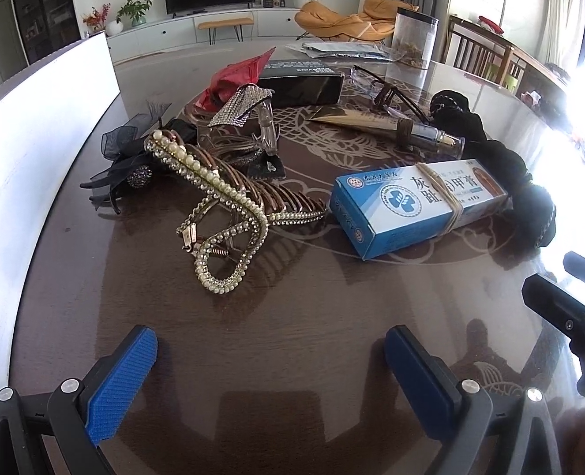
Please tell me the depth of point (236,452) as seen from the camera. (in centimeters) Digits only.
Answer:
8.2
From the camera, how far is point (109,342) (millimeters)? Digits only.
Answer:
103
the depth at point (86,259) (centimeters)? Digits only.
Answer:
12.9
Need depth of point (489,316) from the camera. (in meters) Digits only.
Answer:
0.124
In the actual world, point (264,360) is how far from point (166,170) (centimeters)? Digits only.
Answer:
13.5
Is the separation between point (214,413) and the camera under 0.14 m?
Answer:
Yes.
